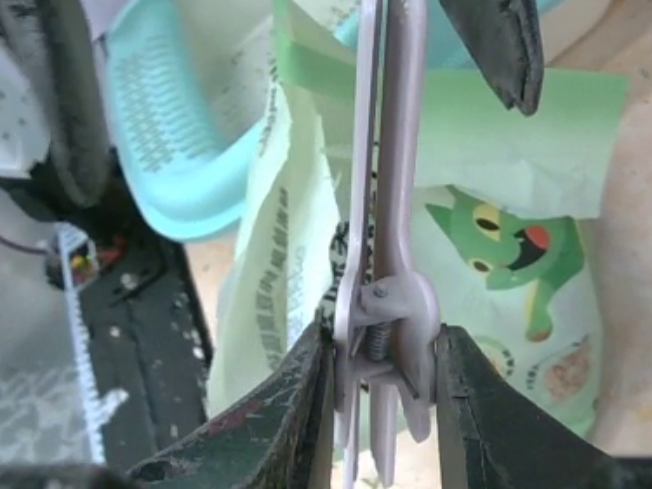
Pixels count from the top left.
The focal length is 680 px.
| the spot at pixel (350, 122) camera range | 34 cm |
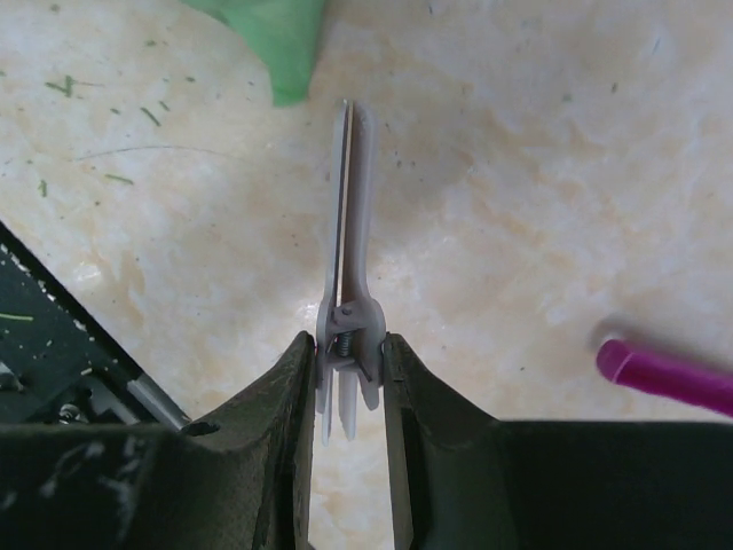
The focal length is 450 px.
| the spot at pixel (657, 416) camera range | 29 cm |
